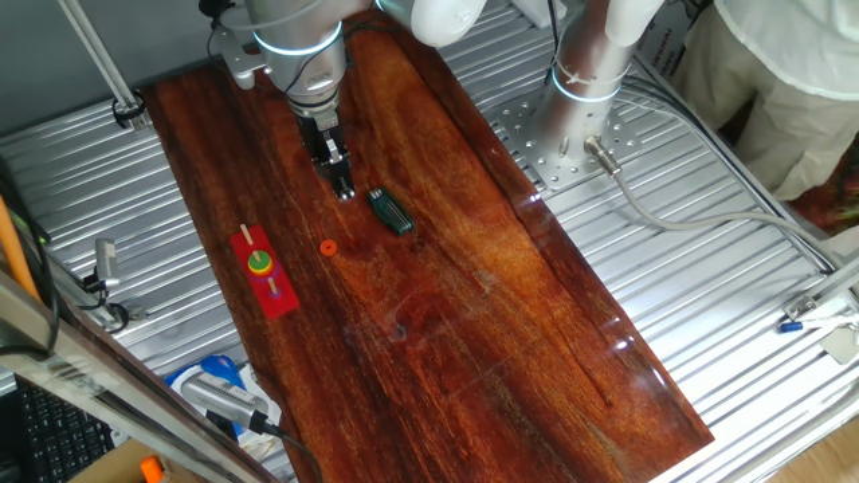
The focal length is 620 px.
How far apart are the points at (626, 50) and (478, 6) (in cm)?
43.1
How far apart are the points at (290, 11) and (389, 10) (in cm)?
10.3
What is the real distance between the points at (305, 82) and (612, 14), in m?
0.47
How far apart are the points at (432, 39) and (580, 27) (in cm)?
43.2
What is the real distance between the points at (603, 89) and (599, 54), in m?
0.08
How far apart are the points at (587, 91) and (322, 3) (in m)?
0.57
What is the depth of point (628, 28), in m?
0.94
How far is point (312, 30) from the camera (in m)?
0.66
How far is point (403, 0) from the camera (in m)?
0.62
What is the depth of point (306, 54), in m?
0.69
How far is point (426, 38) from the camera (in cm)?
64.3
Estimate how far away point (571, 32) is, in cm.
101.1
